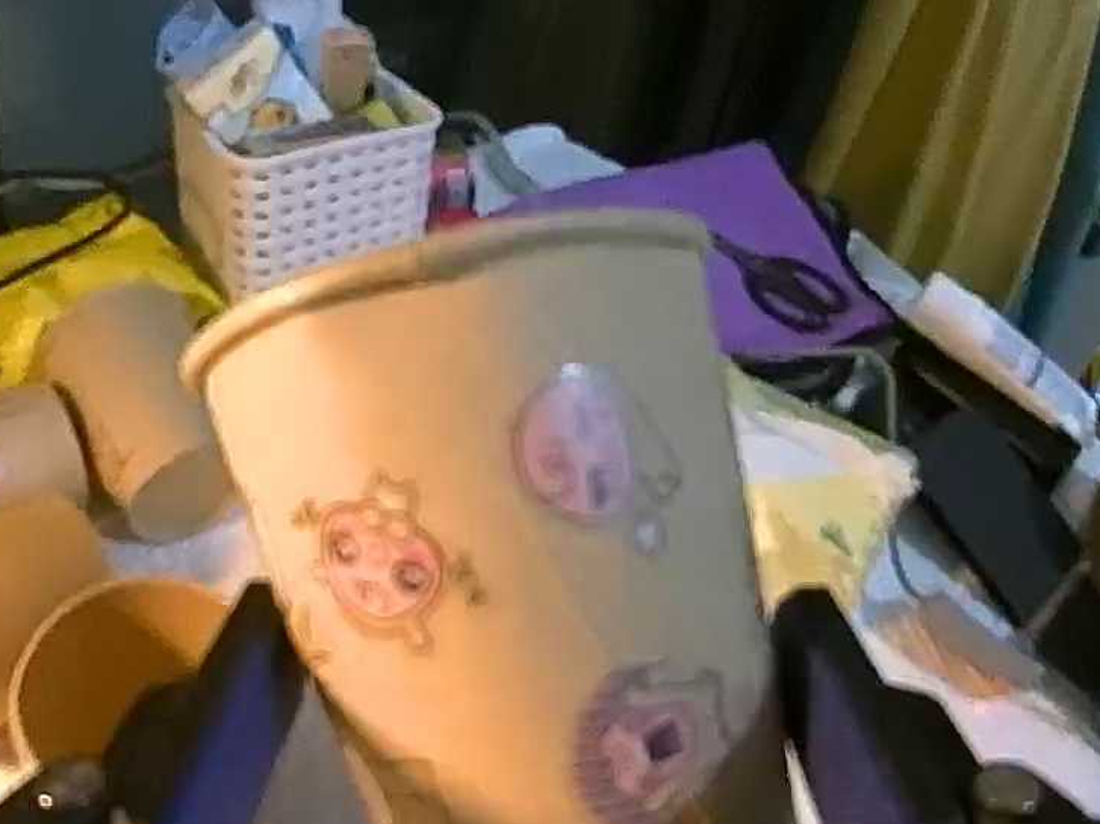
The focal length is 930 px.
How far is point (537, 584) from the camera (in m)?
0.088
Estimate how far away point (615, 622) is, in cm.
8.9
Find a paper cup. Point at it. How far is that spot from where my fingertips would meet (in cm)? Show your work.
Where the fingertips would meet: at (528, 613), depth: about 13.1 cm
Paper cup: at (474, 436), depth: about 8.8 cm
Forward = object depth - fingertip depth = 8.8 - 13.1 = -4.3 cm
Right of the fingertips: about -0.5 cm
Down from the fingertips: about -2.9 cm
Total distance = sqrt(forward^2 + right^2 + down^2) = sqrt((-4.3)^2 + (-0.5)^2 + (-2.9)^2) = 5.2 cm
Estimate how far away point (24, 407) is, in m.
0.302
